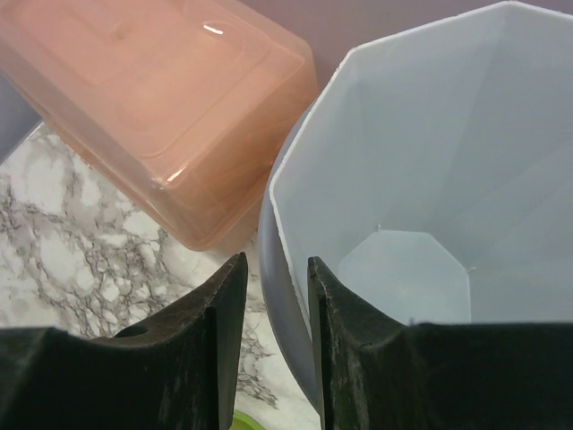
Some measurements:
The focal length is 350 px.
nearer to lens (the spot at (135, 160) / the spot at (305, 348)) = spot at (305, 348)
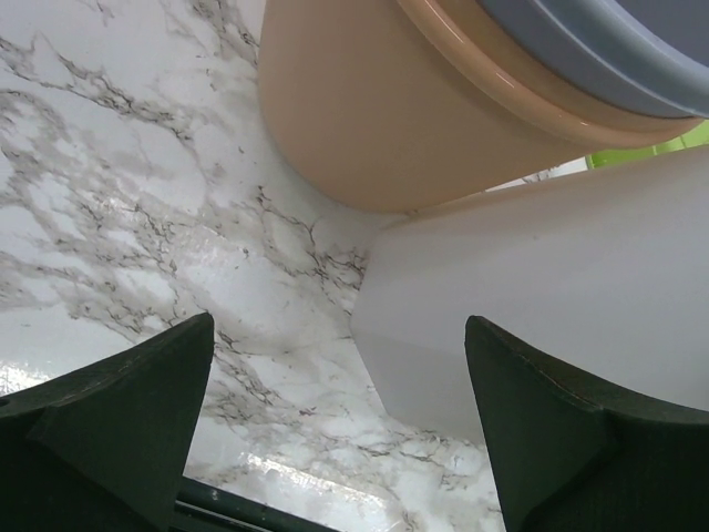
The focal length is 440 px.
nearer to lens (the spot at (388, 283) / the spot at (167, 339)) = spot at (167, 339)
